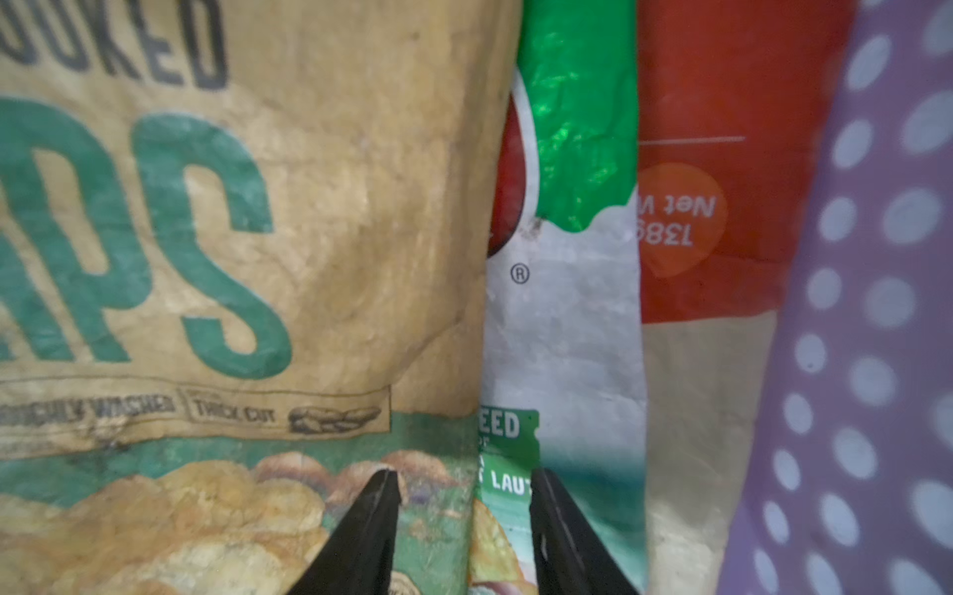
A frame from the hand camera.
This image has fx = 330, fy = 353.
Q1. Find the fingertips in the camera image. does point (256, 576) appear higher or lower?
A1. lower

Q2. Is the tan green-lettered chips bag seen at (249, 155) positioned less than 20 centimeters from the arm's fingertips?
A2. yes

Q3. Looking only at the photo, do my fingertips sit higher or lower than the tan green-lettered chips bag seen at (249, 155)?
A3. lower

